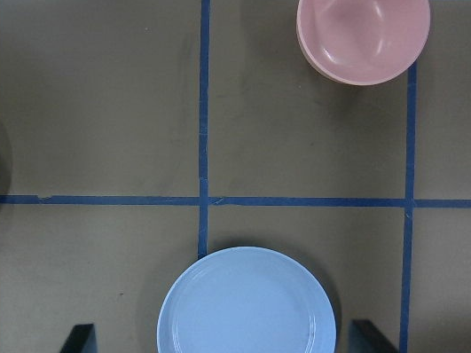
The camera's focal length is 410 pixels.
the blue plate seen at (247, 322) distance from fingertips:
34.1 cm
